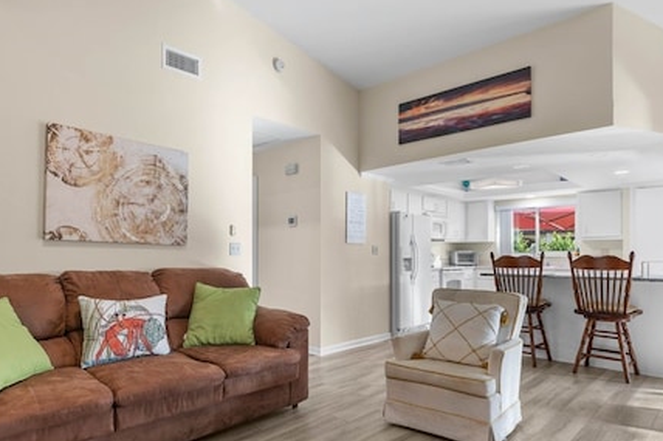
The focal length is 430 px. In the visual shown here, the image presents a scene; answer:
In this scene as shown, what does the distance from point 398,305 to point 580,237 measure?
11.4 ft

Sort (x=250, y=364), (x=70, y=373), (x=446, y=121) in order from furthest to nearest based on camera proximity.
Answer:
(x=446, y=121), (x=250, y=364), (x=70, y=373)

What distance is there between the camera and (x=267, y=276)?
16.4 ft

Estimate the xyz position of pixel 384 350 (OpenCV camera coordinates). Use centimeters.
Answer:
(60, 149, 476)

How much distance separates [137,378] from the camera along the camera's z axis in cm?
206

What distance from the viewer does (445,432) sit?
2397 millimetres

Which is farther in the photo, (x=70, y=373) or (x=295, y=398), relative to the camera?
(x=295, y=398)

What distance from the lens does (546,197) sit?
746cm

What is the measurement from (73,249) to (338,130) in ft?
10.1

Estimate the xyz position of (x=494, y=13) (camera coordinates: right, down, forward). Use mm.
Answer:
(1307, -1653, 3731)

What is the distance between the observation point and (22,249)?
2.55 meters

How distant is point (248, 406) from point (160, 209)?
1.63 meters

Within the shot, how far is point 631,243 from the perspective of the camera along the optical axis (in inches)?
253

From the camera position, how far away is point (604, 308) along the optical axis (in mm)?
3912

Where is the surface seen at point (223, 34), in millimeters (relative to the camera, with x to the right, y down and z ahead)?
(-942, -1580, 3817)

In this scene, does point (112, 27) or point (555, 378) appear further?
point (555, 378)

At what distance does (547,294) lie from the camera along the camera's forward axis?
4.48 m

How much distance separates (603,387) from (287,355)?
2.67m

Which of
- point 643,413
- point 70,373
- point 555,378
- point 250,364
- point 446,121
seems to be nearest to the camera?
point 70,373

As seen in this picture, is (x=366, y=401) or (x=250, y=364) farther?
(x=366, y=401)

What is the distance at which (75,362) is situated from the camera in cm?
231

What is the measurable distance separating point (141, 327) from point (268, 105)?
2483mm

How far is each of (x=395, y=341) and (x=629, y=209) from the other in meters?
5.40
